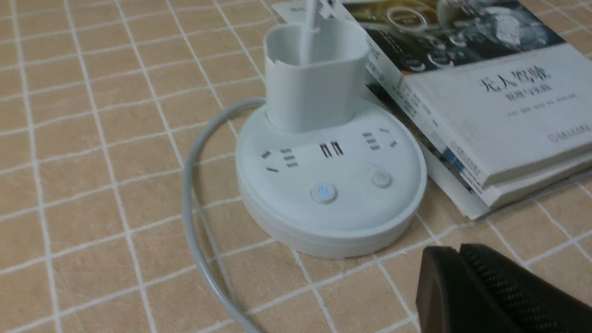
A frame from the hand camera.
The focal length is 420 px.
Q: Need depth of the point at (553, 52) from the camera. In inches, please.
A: around 15 in
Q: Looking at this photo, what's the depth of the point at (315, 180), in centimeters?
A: around 28 cm
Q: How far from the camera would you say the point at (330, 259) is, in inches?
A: around 11 in
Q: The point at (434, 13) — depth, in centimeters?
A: around 40 cm
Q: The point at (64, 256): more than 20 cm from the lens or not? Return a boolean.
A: true
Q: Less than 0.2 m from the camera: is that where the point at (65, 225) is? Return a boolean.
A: false
